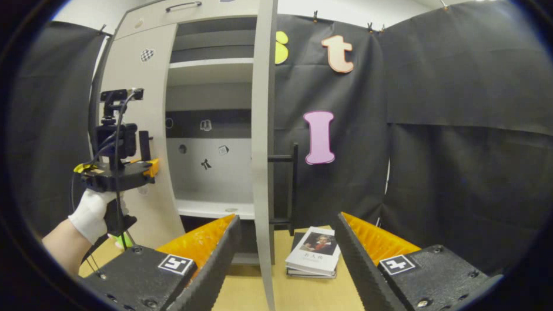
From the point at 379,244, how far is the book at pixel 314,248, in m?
0.665 m
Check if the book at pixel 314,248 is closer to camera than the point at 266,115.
No
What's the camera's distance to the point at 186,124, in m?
0.741 m
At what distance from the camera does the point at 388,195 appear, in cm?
107.1 cm
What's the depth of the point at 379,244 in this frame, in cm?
9.3 cm
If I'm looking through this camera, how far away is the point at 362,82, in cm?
97.8 cm
